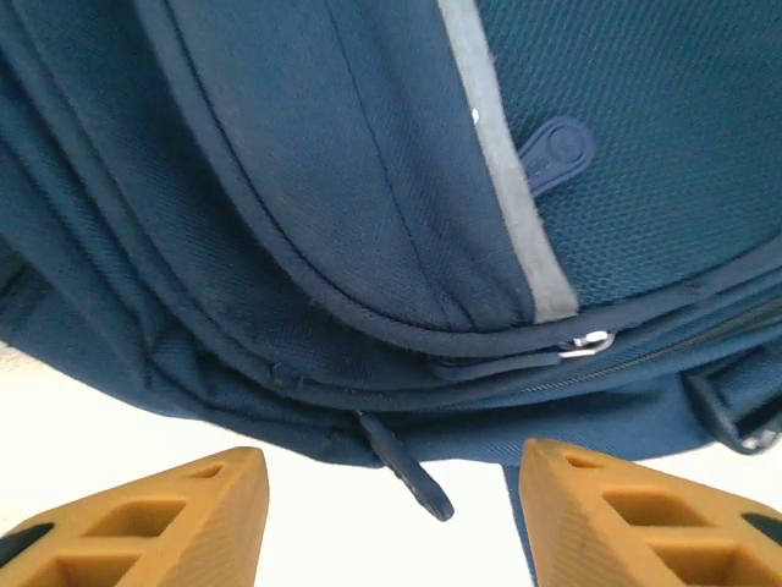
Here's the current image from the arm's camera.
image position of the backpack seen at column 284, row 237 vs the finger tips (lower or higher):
higher
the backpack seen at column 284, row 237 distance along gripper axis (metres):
0.021
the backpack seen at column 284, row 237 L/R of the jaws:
left
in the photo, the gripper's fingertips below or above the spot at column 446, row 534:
above
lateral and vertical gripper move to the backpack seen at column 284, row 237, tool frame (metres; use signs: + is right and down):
[-0.022, -0.040]
